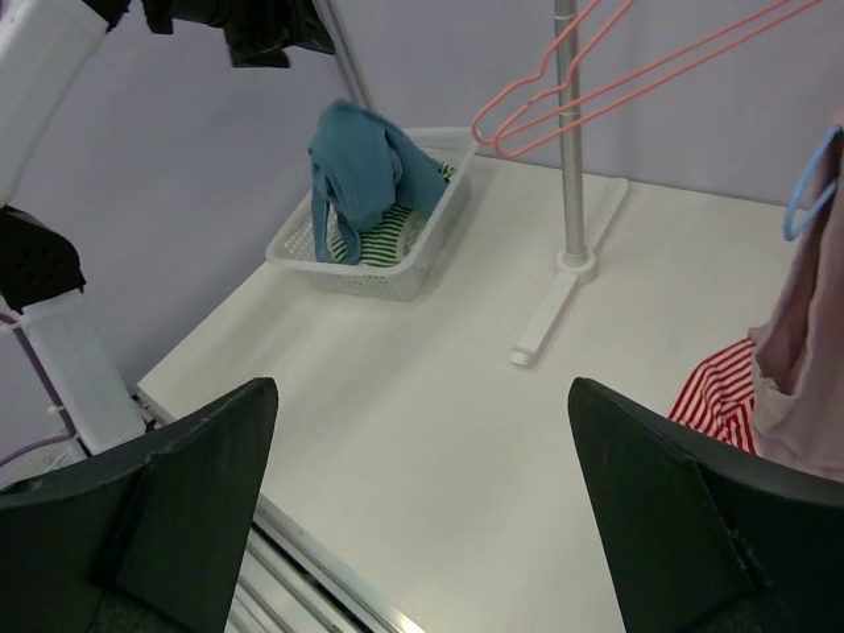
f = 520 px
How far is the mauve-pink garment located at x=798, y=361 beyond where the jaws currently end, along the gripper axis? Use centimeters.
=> 13.6
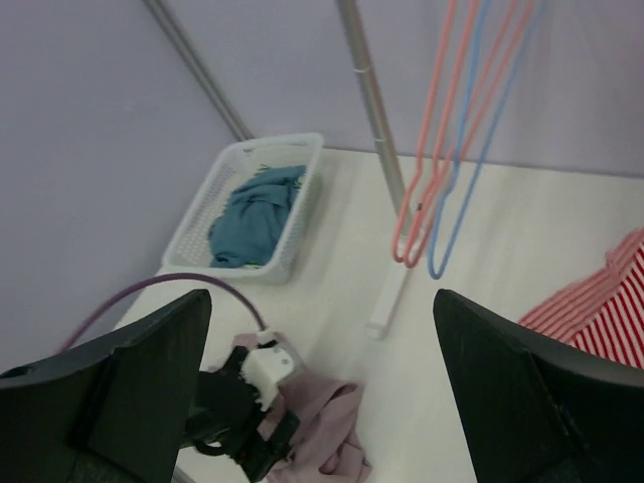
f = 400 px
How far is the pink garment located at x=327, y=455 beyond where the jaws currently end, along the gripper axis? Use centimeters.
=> 3.8
